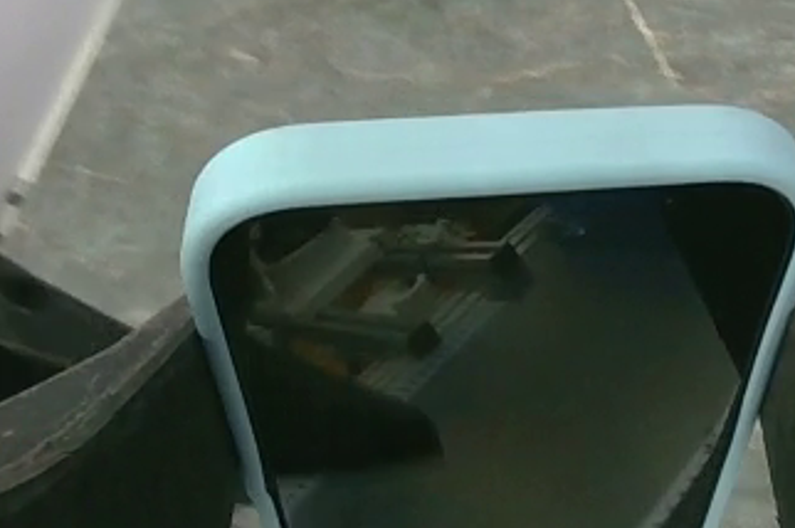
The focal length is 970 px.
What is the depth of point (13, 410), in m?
0.09
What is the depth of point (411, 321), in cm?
11.7
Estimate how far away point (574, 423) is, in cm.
13.5
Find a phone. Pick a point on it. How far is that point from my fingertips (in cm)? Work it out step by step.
Where the fingertips would meet: pixel (509, 295), depth ≈ 14.9 cm
Phone: pixel (490, 331), depth ≈ 11.9 cm
Ahead = object depth − fingertip depth = 11.9 − 14.9 = -3.0 cm
Right of the fingertips ≈ -0.2 cm
Down from the fingertips ≈ 0.0 cm
Distance = √(ahead² + right² + down²) = √((-3.0)² + (-0.2)² + 0.0²) = 3.0 cm
